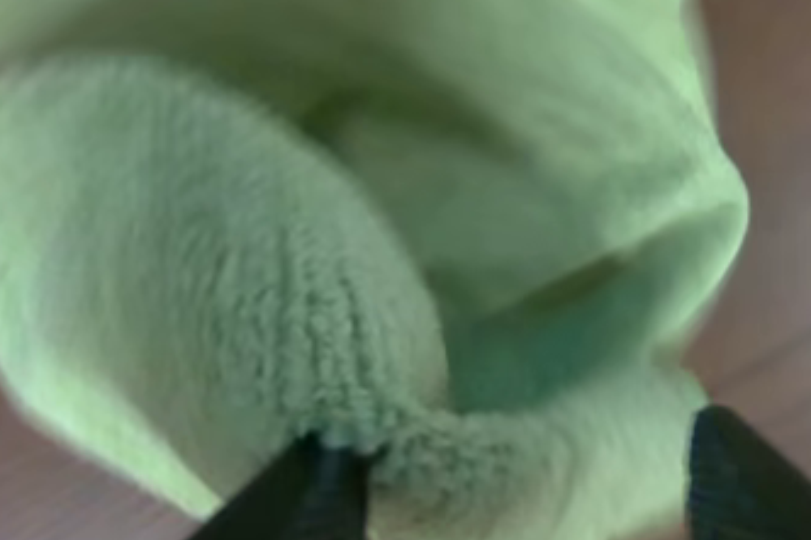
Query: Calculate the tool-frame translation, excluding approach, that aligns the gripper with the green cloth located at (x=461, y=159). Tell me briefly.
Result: You'd move 2.0 centimeters to the left and 3.5 centimeters down.
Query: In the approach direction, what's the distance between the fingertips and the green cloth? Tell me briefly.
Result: Roughly 17.6 centimeters ahead of the tips.
